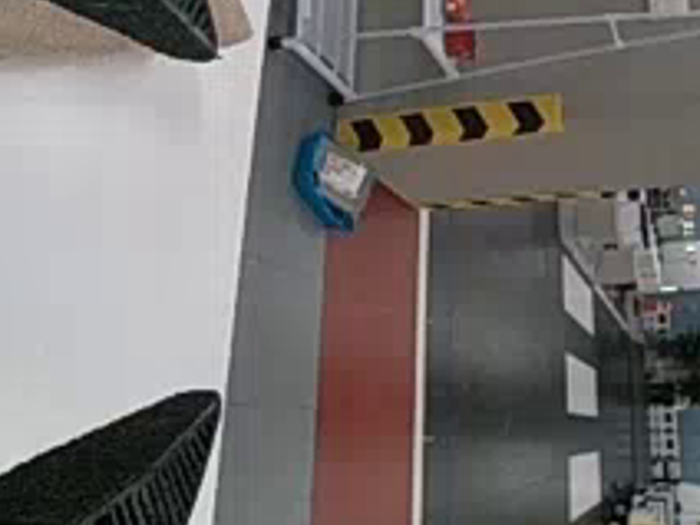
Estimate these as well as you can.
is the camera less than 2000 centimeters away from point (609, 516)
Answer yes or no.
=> yes
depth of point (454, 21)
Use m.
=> I'd say 2.188 meters.
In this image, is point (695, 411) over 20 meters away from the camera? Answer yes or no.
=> no
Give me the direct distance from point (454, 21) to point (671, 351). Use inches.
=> About 496.6 inches, straight-line.
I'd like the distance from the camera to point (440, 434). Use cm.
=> 338.6 centimeters, roughly.
